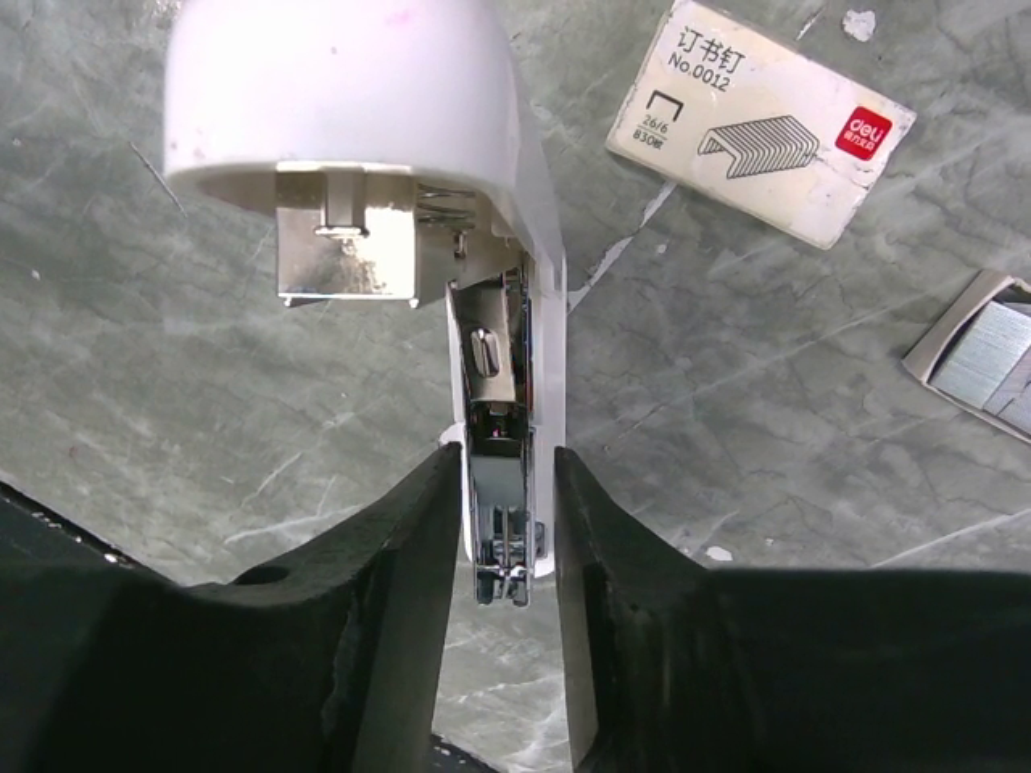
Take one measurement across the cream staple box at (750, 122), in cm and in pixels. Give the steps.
Physical span ~ 5.3 cm
Endpoints: (641, 70), (874, 181)
Span in the image = sqrt((874 - 641)**2 + (181 - 70)**2) = 258 px
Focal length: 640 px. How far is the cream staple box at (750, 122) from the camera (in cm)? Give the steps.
Distance = focal length * physical span / span in the image = 640 * 5.3 / 258 = 13.1 cm
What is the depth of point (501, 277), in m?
0.12
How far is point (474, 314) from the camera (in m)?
0.12
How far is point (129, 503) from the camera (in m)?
0.21
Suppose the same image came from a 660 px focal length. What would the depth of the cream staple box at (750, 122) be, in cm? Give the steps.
Distance = focal length * physical span / span in the image = 660 * 5.3 / 258 = 13.6 cm
